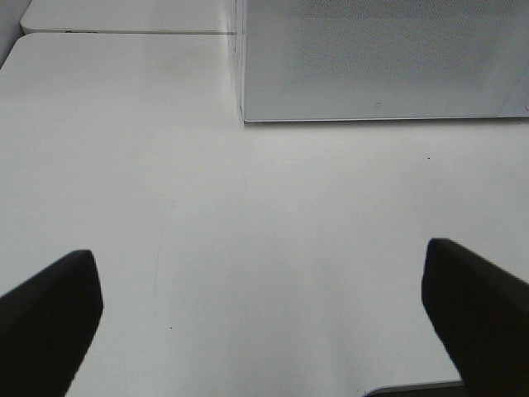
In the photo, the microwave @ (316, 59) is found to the right of the gripper.
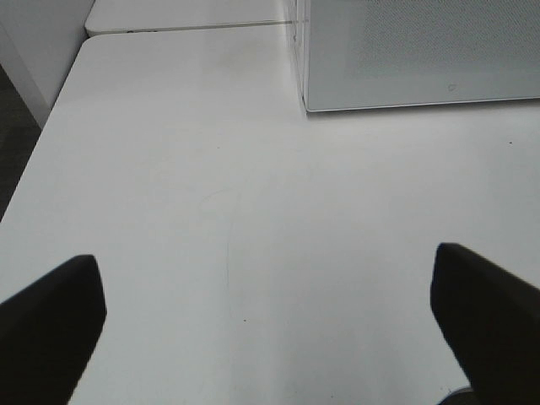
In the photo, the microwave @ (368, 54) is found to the right of the gripper.
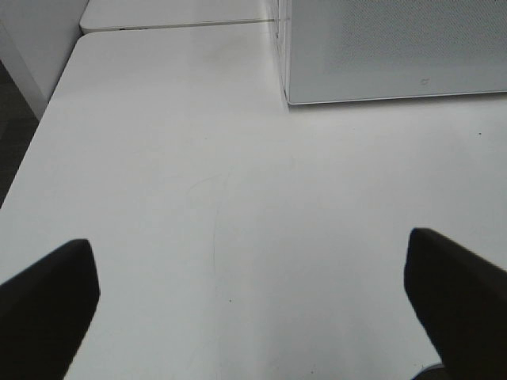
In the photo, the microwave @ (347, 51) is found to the right of the gripper.
